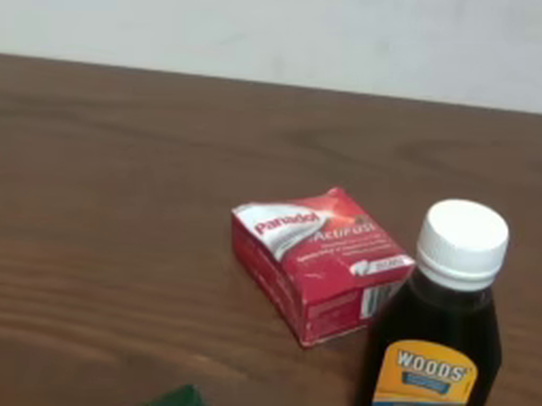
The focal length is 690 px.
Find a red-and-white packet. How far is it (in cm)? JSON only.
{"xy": [326, 262], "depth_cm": 34.3}
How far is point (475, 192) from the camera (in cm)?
48.2
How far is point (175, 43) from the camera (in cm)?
60.9
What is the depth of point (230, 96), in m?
0.59
